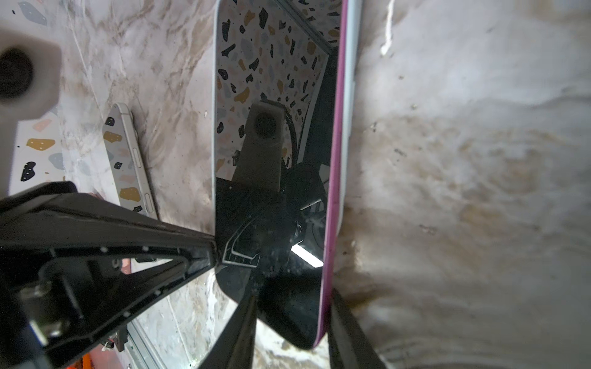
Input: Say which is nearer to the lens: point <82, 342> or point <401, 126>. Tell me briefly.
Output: Point <401, 126> is nearer.
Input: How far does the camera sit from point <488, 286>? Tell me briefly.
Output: Estimated at 6.4cm.
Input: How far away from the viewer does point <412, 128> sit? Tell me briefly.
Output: Point <412, 128> sits about 7.0cm away.
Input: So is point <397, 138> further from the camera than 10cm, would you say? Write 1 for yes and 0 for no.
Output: 0
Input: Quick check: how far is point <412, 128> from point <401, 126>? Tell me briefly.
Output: Roughly 0.3cm in a straight line.
